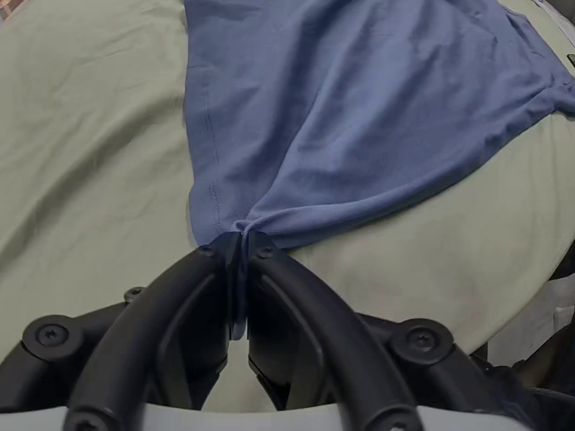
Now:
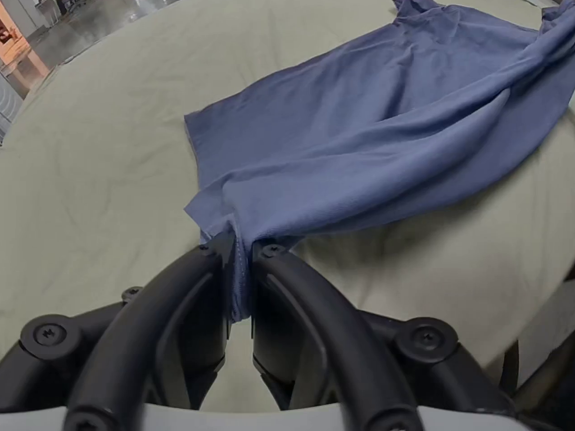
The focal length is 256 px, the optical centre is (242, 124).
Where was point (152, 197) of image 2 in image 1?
[114, 68]
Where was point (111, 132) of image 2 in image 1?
[89, 22]
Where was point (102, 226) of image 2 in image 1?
[52, 98]
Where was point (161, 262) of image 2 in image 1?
[103, 128]
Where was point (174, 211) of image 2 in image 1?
[133, 79]
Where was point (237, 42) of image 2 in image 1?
out of view
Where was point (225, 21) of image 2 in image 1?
out of view
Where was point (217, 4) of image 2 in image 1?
out of view
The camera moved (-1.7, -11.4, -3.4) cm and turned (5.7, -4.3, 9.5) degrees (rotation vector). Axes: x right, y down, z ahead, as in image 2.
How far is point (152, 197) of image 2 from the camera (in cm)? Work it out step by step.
Match in image 1: (114, 68)
Lens distortion: too large to triangulate
Depth ≈ 32.9 cm
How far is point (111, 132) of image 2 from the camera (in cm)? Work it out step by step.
Match in image 1: (89, 22)
Lens distortion: too large to triangulate
Depth ≈ 45.5 cm
